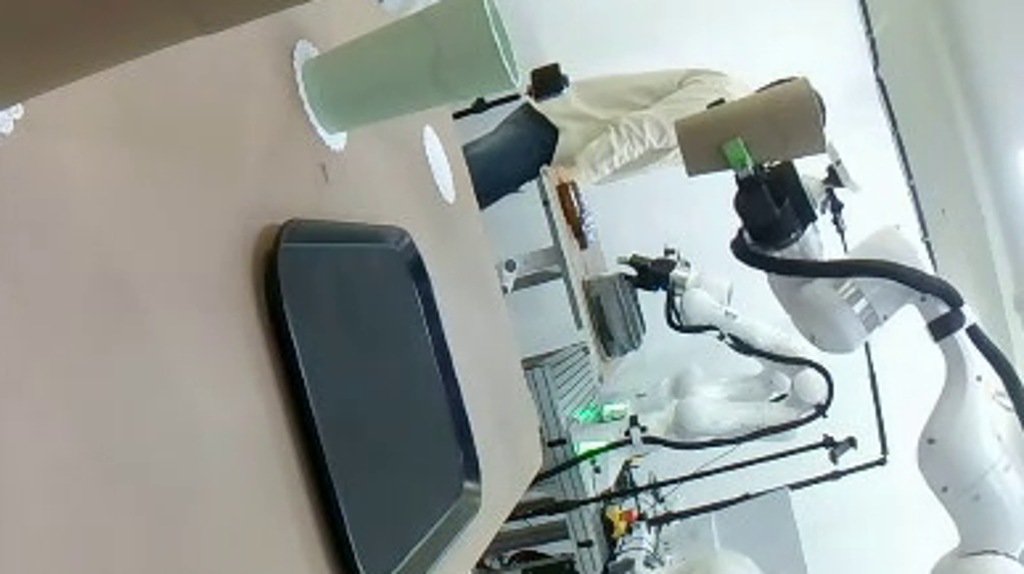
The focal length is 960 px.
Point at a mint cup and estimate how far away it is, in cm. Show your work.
Pixel: (416, 64)
Endpoints: (393, 20), (421, 109)
Size in pixels = √((421 - 393)² + (109 - 20)²) = 93 px
Physical size ≈ 7.3 cm
Depth = focal length × physical size / size in pixels = 960 × 7.3 / 93 = 75.4 cm
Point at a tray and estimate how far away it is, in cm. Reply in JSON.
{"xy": [371, 406], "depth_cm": 70.1}
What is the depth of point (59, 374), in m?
0.365
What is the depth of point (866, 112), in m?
3.186
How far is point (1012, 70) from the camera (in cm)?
324.6
